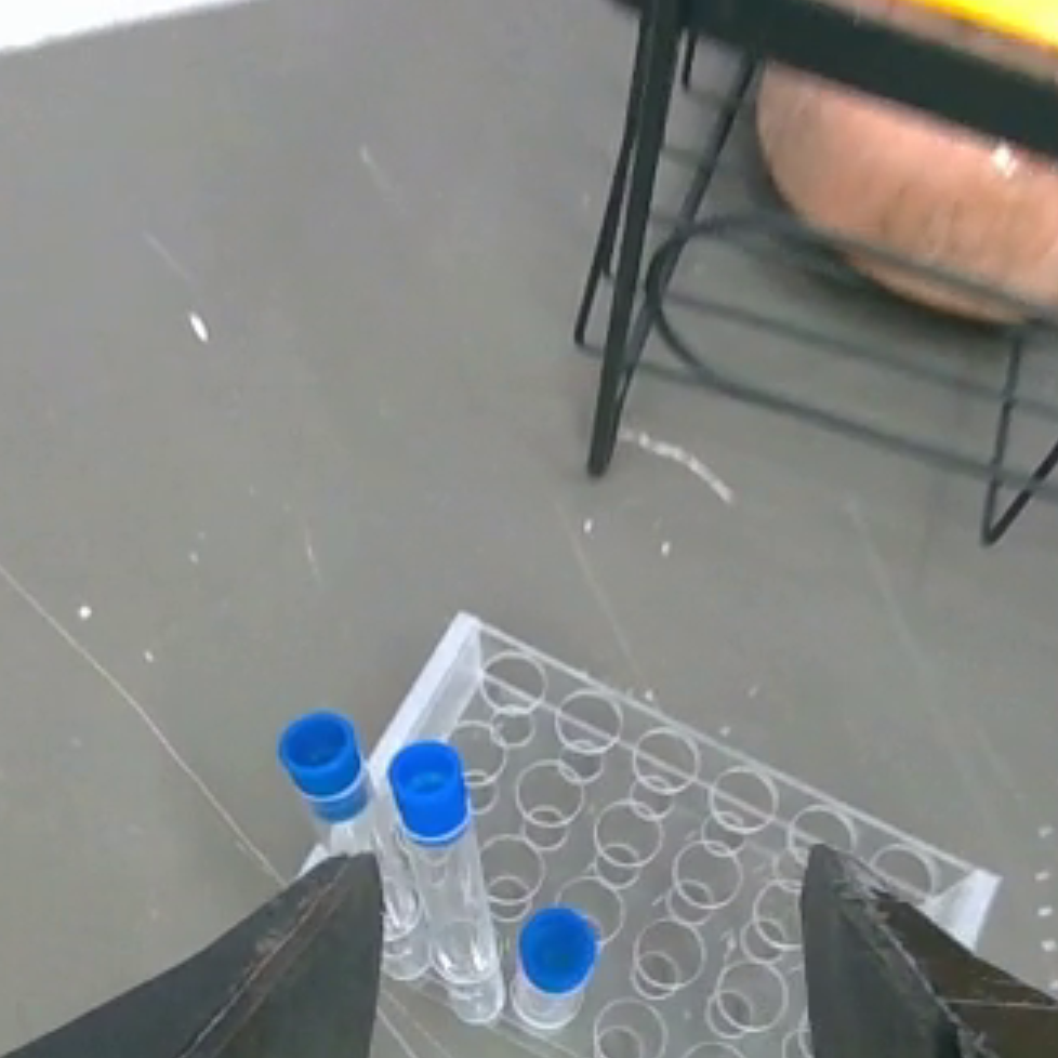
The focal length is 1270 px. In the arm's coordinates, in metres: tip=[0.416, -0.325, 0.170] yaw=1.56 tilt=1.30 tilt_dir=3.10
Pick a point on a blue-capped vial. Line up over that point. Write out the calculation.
Blue-capped vial: pixel (556, 946)
Spot straight below the gripper: (556, 998)
Error right in the picture ≈ 0.000 m
Error up in the picture ≈ 0.008 m
Picture right, in the arm's axes = (cos(yaw), sin(yaw)) = (cos(1.56), sin(1.56)) = (0.011, 1.000)
Picture up, in the arm's axes = (-sin(yaw), cos(yaw)) = (-1.000, 0.011)
Move = error right × picture right + error up × picture up = 0.000 × (0.011, 1.000) + 0.008 × (-1.000, 0.011) = (-0.008, 0.000) m
New position = tip + move = (0.416, -0.325) + (-0.008, 0.000) = (0.408, -0.325) m
Distance to move = √((-0.008)² + 0.000²) = 0.008 m
Lined up to begin with (within 0.02 m)? 0.008 < 0.02, so yes
